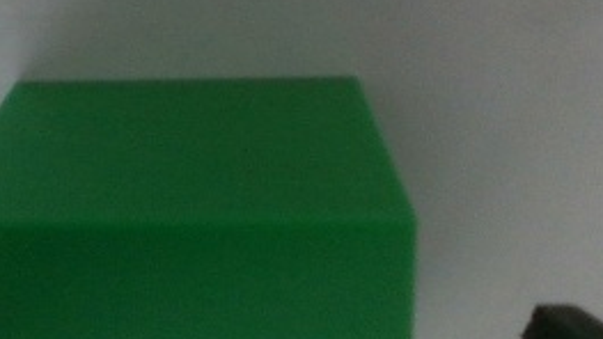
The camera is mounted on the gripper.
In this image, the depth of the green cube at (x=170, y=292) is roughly 11.6 cm.
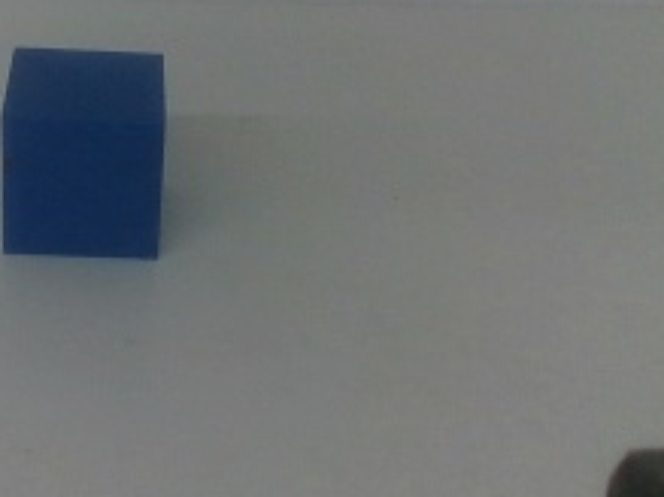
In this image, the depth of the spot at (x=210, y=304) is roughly 42.3 cm.
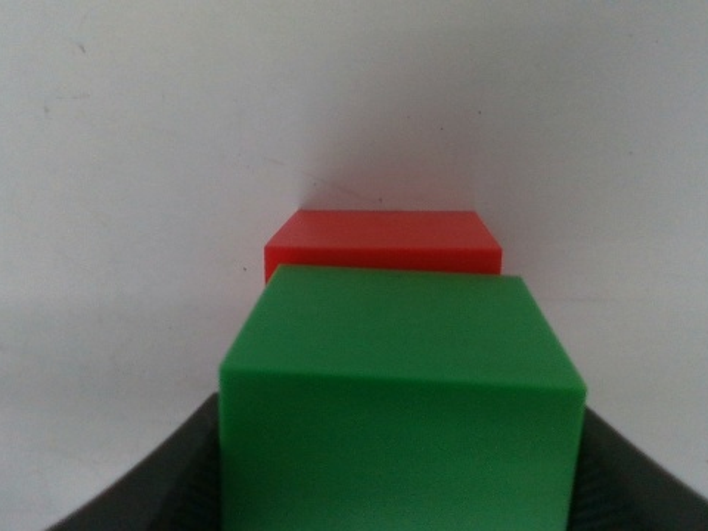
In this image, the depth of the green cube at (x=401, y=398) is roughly 9.9 cm.
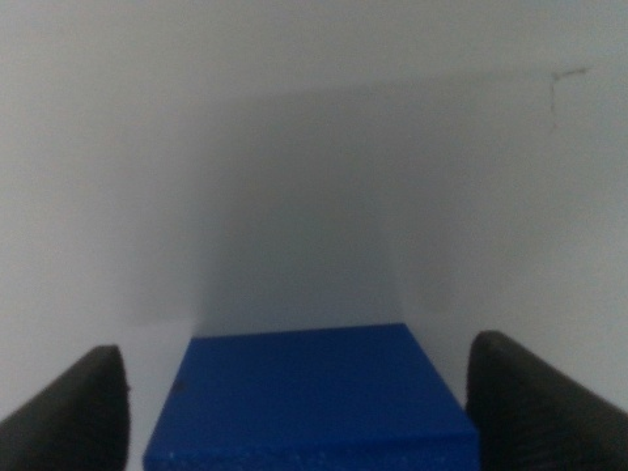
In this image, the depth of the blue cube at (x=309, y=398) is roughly 12.3 cm.
